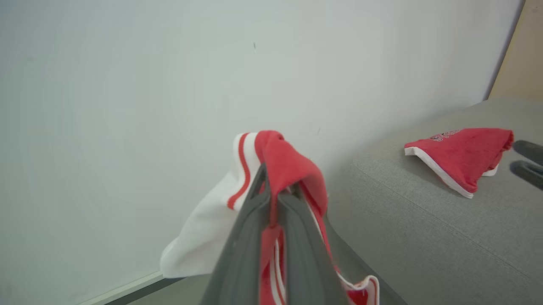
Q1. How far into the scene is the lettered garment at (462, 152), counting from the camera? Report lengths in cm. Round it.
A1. It's 39cm away.

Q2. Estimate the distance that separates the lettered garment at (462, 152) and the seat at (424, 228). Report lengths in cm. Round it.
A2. Approximately 17cm.

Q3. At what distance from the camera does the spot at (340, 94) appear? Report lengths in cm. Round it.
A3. 60cm or so.

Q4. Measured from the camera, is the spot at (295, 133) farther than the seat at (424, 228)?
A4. yes

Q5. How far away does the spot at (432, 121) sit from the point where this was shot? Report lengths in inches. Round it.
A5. Somewhere near 27in.

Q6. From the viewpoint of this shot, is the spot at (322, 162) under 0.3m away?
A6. no

